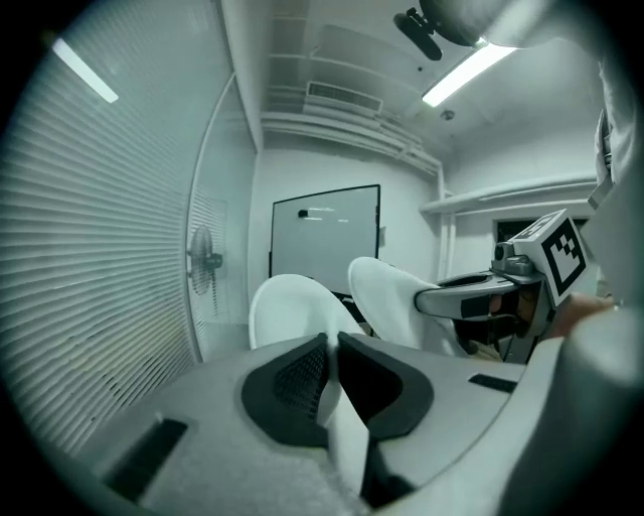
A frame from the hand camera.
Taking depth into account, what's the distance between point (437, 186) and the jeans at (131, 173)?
I can't spot any jeans.

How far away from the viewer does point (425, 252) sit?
245 centimetres

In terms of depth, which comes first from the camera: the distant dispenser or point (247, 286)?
This photo doesn't show any distant dispenser.

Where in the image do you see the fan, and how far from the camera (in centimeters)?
(203, 263), 74 centimetres

